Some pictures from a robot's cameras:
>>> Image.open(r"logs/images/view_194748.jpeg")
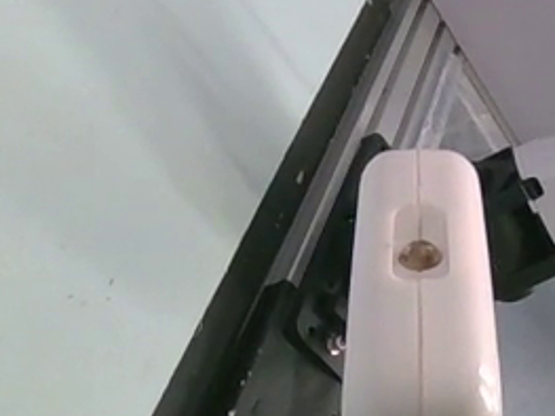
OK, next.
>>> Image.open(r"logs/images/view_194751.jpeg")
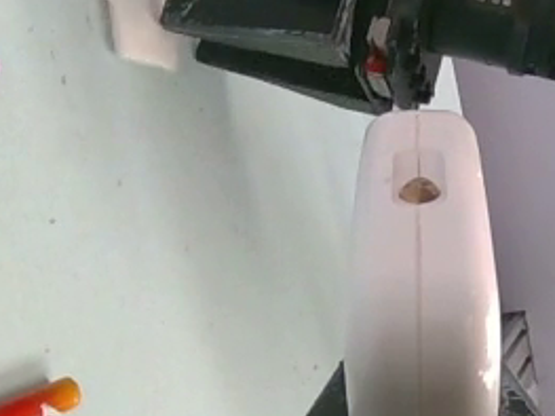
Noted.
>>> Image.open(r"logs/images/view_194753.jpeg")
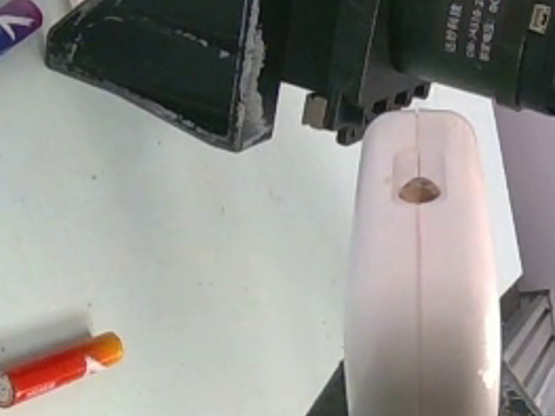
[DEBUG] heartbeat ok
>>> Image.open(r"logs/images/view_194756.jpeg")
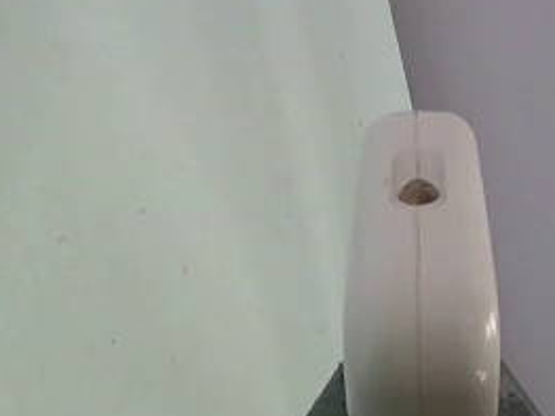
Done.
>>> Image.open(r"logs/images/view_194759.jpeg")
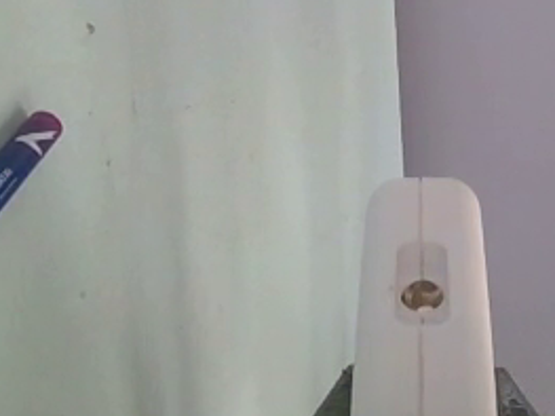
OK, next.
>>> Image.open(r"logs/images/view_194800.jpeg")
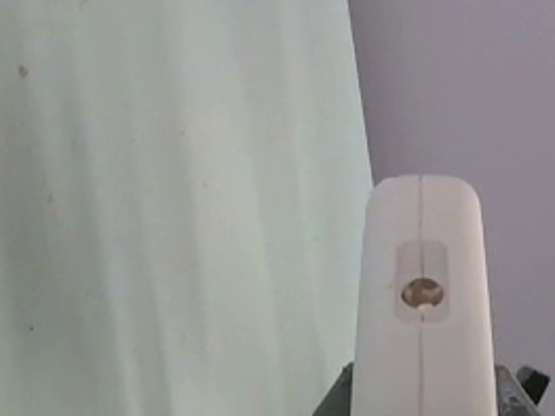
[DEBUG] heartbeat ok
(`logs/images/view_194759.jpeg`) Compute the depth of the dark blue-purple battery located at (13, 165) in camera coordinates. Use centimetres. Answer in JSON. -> {"answer_cm": 25.6}
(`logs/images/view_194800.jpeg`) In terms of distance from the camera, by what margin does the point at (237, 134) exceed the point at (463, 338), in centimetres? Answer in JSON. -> {"answer_cm": 40.6}
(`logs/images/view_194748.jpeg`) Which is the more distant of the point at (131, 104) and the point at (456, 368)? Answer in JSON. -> {"answer": "point at (131, 104)"}
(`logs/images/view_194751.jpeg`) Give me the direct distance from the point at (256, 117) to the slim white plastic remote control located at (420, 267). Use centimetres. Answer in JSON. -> {"answer_cm": 32.4}
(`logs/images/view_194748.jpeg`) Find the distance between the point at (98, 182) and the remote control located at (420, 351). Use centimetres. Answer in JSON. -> {"answer_cm": 37.3}
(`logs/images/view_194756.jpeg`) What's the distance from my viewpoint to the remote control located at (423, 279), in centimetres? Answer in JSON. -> {"answer_cm": 8.9}
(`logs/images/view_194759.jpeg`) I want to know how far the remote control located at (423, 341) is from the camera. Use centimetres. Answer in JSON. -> {"answer_cm": 10.1}
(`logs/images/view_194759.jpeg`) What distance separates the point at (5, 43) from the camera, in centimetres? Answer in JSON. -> {"answer_cm": 26.8}
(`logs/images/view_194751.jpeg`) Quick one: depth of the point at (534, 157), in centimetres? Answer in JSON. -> {"answer_cm": 79.7}
